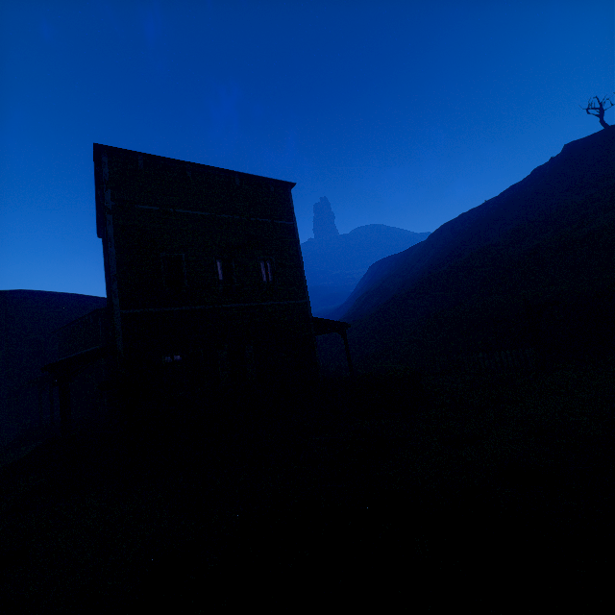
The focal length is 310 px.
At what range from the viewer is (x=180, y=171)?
1277 cm

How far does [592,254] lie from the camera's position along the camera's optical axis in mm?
17094

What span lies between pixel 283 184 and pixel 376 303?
34.0 m

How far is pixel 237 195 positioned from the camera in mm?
14031

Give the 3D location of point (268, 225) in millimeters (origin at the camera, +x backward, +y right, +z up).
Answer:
(-14633, -1852, 3910)

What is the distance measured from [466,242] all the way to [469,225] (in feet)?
25.6

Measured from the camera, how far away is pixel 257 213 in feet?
47.2

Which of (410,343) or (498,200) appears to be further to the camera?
(498,200)

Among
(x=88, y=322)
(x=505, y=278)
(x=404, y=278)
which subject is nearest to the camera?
(x=88, y=322)

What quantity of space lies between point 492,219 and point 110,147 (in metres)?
41.8

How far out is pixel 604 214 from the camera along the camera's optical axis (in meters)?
20.8

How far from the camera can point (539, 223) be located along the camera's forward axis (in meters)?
27.4

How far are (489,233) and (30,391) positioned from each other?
4821cm

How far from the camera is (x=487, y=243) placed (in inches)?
1291

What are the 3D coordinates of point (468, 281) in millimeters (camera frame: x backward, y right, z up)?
(-25344, 13266, 2178)

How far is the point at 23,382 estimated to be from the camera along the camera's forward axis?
22.6 metres

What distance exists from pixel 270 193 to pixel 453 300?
19.3 meters

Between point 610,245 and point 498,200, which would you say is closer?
point 610,245

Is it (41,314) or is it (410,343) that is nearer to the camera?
(410,343)

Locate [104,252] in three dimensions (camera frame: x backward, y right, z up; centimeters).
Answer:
(-1612, -1066, 290)

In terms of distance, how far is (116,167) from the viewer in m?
11.5

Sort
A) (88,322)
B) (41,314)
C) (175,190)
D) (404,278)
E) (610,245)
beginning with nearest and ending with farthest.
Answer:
(175,190), (610,245), (88,322), (41,314), (404,278)

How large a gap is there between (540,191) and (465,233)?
8.79 m
